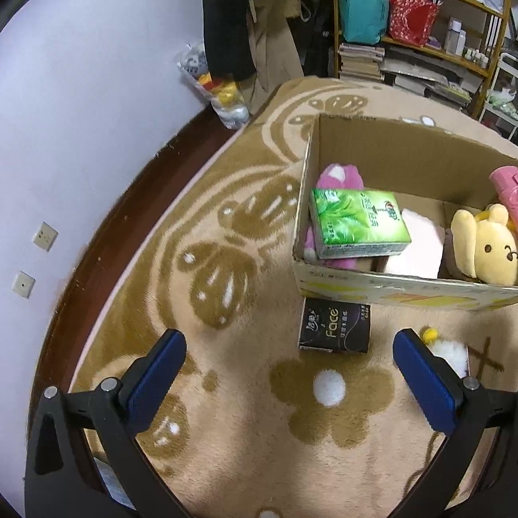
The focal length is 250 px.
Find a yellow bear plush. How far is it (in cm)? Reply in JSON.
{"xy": [489, 251], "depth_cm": 14.8}
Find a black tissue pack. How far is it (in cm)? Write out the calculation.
Pixel: (335, 325)
Endpoints: (332, 352), (338, 301)
Size in pixels = sqrt((338 - 332)^2 + (352 - 301)^2) = 51 px
Actual size: about 4.6 cm
Distance from the camera = focal length * actual size / size in pixels = 250 * 4.6 / 51 = 22.5 cm
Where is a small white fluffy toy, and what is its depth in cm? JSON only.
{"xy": [449, 353], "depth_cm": 17.4}
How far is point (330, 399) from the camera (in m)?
0.199
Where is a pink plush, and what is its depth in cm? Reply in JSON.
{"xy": [339, 179], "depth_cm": 21.4}
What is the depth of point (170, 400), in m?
0.213
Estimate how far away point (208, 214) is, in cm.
30.6
